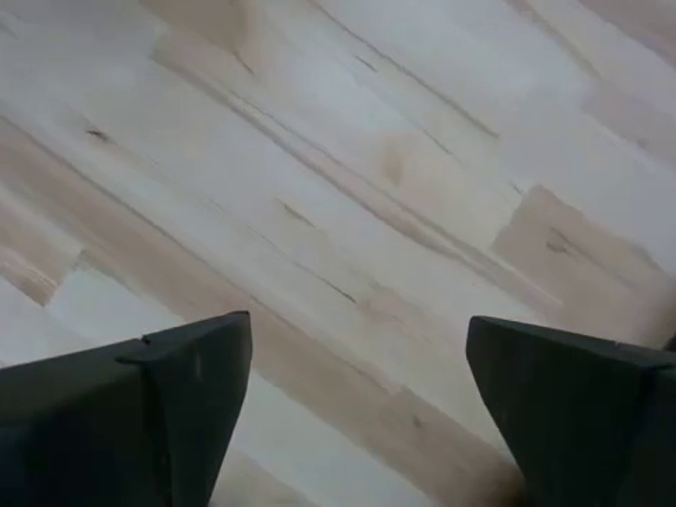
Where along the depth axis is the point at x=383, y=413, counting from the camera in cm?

around 25 cm

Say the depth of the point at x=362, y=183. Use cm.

around 25 cm

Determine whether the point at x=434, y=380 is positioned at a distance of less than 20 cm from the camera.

no

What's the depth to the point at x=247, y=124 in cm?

around 25 cm

